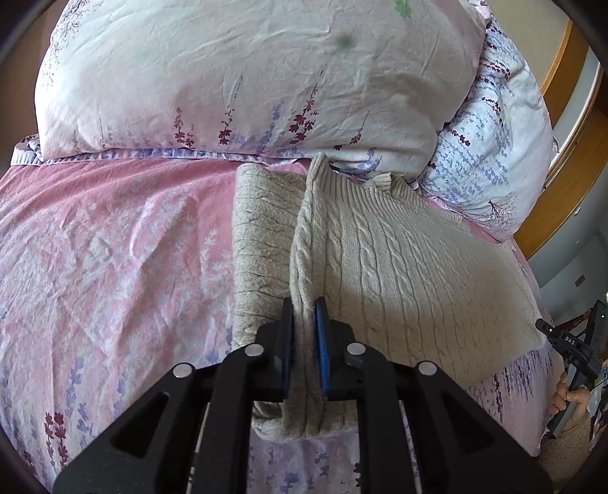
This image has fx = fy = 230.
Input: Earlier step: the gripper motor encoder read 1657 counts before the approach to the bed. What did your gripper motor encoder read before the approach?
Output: It read 1657 counts.
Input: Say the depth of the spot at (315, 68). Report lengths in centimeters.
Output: around 13 cm
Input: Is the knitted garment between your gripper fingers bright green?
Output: No, it's beige.
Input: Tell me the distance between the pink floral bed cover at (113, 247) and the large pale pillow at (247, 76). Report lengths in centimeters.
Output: around 15 cm
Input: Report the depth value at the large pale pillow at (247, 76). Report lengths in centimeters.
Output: around 13 cm
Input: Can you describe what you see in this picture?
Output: A black two-fingered gripper is at a beige cable-knit garment lying partly folded on a pink floral bed with pale floral pillows behind it, while a hand holds another black device at the right edge.
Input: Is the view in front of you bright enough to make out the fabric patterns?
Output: Yes, the light is good enough to see the patterns on the fabrics clearly.
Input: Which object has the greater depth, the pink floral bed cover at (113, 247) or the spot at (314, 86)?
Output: the spot at (314, 86)
